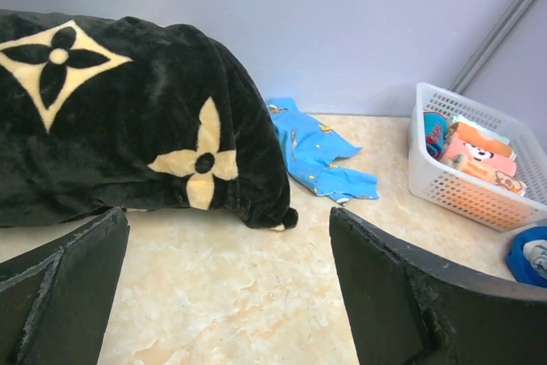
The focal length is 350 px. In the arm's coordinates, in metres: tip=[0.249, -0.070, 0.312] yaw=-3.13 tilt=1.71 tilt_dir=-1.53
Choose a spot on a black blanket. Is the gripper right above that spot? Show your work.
Black blanket: at (62, 115)
Going straight down, the gripper lands: below the picture
Offset right in the picture: about -0.159 m
Offset up in the picture: about 0.220 m
Picture right, in the arm's axes = (cos(yaw), sin(yaw)) = (cos(-3.13), sin(-3.13)) = (-1.000, -0.012)
Picture up, in the arm's axes = (-sin(yaw), cos(yaw)) = (0.012, -1.000)
Move = offset right * picture right + offset up * picture up = -0.159 * (-1.000, -0.012) + 0.220 * (0.012, -1.000) = (0.162, -0.218) m
New position = tip + move = (0.249, -0.070) + (0.162, -0.218) = (0.411, -0.288) m
Length of the move = sqrt(0.162^2 + (-0.218)^2) = 0.272 m
Lined up (within 0.02 m)? 0.272 >= 0.02, so no
